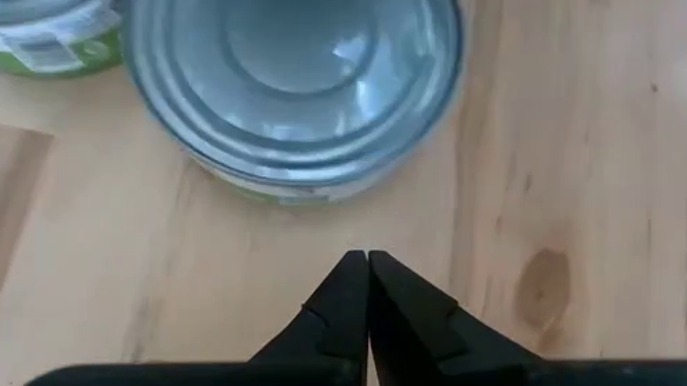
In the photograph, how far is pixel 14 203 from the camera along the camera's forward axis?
0.12 meters

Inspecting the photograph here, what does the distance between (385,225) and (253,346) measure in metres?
0.05

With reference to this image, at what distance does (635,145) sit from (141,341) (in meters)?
0.17

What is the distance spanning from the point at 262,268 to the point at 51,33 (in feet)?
0.27

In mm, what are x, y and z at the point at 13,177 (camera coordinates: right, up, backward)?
(-96, 5, -126)

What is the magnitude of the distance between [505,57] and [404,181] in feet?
0.19

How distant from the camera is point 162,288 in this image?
12.5 cm

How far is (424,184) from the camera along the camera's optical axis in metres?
0.14

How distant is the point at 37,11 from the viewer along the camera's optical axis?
106 millimetres

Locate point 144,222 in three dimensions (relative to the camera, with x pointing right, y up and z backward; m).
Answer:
(-0.058, -0.009, -0.128)

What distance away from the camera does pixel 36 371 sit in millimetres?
116

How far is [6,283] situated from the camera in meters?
0.12

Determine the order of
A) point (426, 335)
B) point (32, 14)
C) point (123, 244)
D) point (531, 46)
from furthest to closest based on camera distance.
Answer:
point (531, 46)
point (123, 244)
point (32, 14)
point (426, 335)

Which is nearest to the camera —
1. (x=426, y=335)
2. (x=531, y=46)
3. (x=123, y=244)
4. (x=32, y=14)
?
(x=426, y=335)

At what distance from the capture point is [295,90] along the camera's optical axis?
110 millimetres

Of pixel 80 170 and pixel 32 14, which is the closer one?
pixel 32 14

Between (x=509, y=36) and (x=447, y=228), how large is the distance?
7.2 centimetres

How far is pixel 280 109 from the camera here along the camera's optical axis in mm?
108

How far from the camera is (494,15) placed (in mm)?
157

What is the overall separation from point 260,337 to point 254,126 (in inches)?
2.35

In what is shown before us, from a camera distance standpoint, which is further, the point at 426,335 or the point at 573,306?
the point at 573,306

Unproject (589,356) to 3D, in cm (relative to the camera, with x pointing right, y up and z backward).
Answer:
(7.4, -4.9, -13.6)
